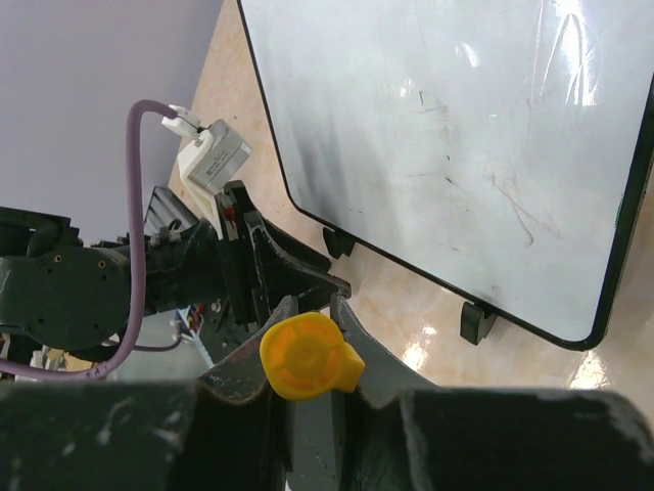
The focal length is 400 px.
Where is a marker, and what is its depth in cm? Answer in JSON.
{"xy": [306, 358], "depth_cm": 7.7}
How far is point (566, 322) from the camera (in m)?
0.223
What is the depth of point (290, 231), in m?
0.453
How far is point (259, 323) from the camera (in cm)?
31.0
